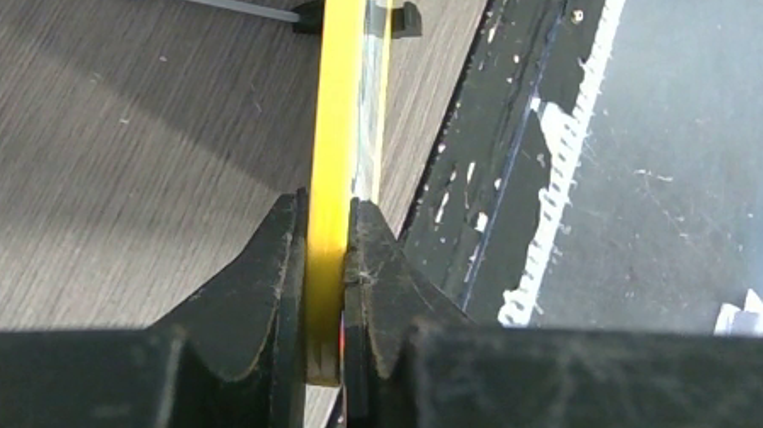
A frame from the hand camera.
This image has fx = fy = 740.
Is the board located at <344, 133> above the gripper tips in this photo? yes
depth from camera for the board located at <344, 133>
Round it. roughly 11 centimeters
